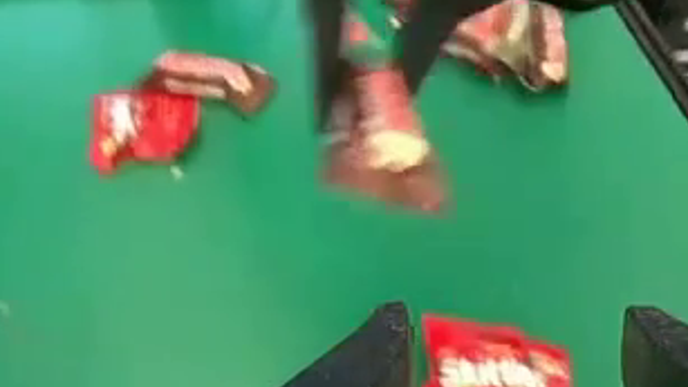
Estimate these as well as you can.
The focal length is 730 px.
farther item, point [619, 171] vs point [155, 43]: point [155, 43]
larger camera distance point [364, 242] or point [485, 43]: point [485, 43]
point [21, 77] vs point [476, 157] closest: point [476, 157]
camera-to-point [485, 52] distance: 51.0 cm
distance point [485, 43] to point [619, 171]: 13.5 cm
